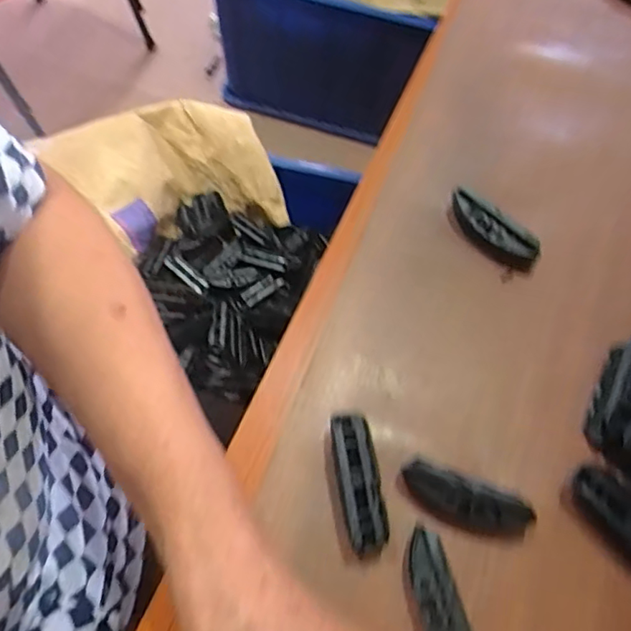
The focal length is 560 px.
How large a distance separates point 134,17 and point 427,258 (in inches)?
50.34

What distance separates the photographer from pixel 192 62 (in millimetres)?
1323

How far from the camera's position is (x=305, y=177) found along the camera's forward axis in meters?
0.806

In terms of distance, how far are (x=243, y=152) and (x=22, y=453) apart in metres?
0.591

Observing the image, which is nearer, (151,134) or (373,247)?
(373,247)

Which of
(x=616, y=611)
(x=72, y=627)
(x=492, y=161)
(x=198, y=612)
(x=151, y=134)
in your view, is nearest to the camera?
(x=198, y=612)

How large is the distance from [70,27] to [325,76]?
0.775 metres

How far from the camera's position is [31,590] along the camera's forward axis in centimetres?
30.2

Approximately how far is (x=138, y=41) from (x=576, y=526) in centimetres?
144.3

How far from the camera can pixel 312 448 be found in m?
0.346

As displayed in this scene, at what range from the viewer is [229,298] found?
2.501 ft

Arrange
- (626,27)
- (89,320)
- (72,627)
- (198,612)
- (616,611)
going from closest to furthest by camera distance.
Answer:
(198,612) < (89,320) < (616,611) < (72,627) < (626,27)

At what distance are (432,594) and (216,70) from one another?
130.2 cm

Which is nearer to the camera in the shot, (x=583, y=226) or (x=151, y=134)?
(x=583, y=226)

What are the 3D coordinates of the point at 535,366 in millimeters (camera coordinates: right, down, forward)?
(141, 33, 359)

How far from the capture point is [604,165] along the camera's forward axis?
0.430m

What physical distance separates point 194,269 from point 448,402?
1.627 feet

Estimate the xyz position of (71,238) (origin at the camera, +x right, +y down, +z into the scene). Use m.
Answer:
(-0.121, -0.038, 0.279)

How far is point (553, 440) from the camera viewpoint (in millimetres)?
332

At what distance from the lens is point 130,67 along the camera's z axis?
4.618ft

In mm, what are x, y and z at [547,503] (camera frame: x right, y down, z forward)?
(129, 105, 314)

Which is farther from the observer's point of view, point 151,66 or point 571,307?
point 151,66

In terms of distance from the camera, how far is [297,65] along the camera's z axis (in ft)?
3.712
